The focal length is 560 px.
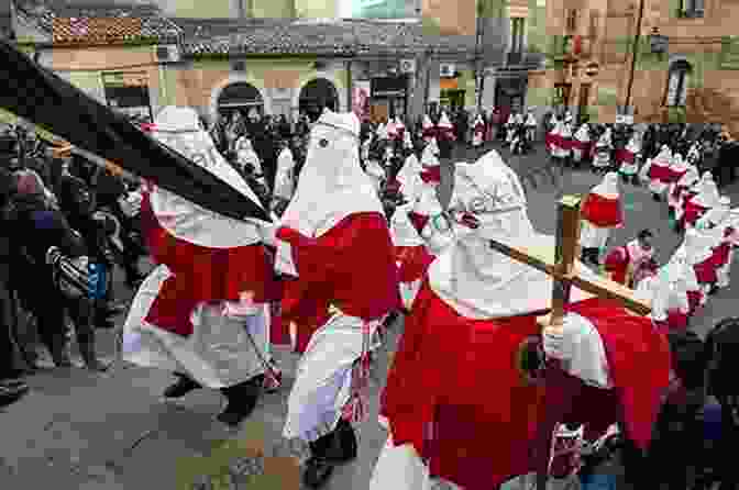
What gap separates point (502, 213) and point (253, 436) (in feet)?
7.89

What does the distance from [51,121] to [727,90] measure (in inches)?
859

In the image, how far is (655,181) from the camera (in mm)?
11531

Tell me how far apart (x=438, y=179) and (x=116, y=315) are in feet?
24.3

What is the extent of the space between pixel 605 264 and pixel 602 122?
16.2m

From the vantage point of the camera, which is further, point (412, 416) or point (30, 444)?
point (30, 444)

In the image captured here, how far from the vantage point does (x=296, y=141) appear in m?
12.6

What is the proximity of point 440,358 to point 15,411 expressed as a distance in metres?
3.22

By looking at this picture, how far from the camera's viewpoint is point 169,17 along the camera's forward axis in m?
18.5

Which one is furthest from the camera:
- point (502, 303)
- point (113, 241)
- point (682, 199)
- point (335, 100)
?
point (335, 100)

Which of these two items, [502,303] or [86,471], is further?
[86,471]

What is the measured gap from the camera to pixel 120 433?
366 centimetres

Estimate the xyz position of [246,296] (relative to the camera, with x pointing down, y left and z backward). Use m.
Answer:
(0.32, 0.76, -3.49)

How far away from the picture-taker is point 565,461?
8.08ft

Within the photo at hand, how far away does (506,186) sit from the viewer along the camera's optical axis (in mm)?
2213

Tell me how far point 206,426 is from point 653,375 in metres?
2.92

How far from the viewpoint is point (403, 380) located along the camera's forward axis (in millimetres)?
2363

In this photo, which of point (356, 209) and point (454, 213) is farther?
point (356, 209)

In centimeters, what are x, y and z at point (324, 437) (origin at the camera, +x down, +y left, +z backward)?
(114, 26, -332)

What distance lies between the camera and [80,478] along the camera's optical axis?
10.7 ft

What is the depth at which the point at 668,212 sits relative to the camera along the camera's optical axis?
11.2 metres

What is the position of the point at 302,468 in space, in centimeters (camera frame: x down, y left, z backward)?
(136, 41, -342)

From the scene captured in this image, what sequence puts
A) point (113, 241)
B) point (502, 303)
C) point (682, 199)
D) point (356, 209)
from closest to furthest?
point (502, 303) < point (356, 209) < point (113, 241) < point (682, 199)
